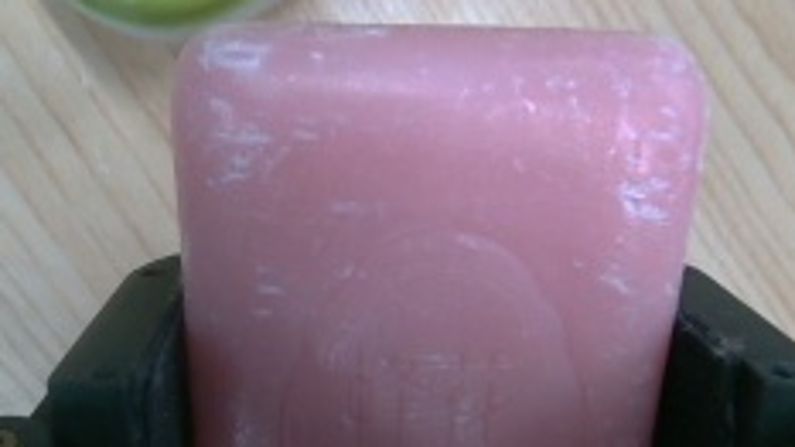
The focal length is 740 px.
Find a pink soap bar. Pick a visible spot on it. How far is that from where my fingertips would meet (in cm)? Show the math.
Where the fingertips would meet: at (425, 339), depth ≈ 11.2 cm
Pink soap bar: at (441, 172), depth ≈ 6.1 cm
Forward = object depth − fingertip depth = 6.1 − 11.2 = -5.1 cm
Right of the fingertips ≈ -0.3 cm
Down from the fingertips ≈ -1.8 cm
Total distance = √(forward² + right² + down²) = √((-5.1)² + (-0.3)² + (-1.8)²) = 5.4 cm
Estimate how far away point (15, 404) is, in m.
0.151
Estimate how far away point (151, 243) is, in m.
0.150
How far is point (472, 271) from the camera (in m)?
0.065
